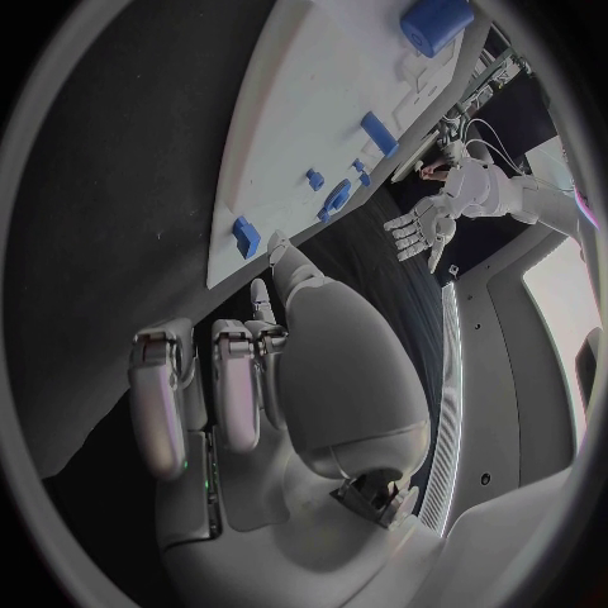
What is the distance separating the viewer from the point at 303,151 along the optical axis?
10.6cm

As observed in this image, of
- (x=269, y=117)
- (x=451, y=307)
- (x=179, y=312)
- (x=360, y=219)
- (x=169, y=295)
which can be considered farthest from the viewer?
(x=451, y=307)

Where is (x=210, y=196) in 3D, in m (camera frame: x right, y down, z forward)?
(-0.064, -0.062, 0.104)

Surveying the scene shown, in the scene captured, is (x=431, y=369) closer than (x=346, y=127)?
No

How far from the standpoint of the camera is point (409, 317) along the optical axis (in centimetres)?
136.2

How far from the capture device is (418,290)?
173.7 centimetres

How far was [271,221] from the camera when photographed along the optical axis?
0.627ft

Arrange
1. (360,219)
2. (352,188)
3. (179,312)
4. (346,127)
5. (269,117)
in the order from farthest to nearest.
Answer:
(360,219) > (352,188) > (179,312) > (346,127) > (269,117)

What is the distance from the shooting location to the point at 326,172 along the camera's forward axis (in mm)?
161

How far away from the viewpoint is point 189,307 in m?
0.189

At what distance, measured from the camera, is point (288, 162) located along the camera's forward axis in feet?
0.346

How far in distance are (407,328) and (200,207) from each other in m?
1.533

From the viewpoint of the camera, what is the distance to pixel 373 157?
0.264 metres

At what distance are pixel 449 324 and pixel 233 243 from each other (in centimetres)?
298.2

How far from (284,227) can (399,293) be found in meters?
1.455

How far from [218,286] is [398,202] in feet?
10.327

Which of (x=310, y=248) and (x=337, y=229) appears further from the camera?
(x=337, y=229)

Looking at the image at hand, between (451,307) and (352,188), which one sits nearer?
(352,188)

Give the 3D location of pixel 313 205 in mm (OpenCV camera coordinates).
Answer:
(23, -128, 257)

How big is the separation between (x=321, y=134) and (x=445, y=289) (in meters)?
3.650

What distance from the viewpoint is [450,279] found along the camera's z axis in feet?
7.909

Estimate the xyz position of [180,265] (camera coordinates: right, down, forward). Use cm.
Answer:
(-10.5, -2.7, 12.7)

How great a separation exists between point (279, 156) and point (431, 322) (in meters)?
2.352
